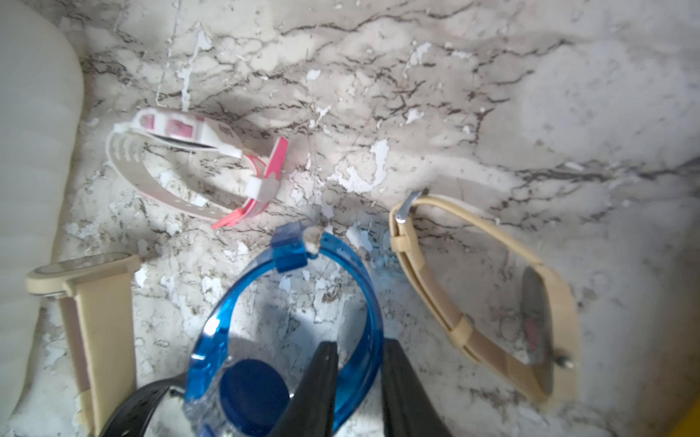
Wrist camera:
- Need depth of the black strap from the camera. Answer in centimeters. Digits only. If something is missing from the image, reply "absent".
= 11.3
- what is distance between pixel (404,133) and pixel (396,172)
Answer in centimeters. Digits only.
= 1.6
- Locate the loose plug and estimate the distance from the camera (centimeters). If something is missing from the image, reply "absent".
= absent
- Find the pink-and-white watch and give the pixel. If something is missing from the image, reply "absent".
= (197,159)
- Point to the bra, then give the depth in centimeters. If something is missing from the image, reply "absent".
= absent
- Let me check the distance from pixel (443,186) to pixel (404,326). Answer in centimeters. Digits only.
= 5.7
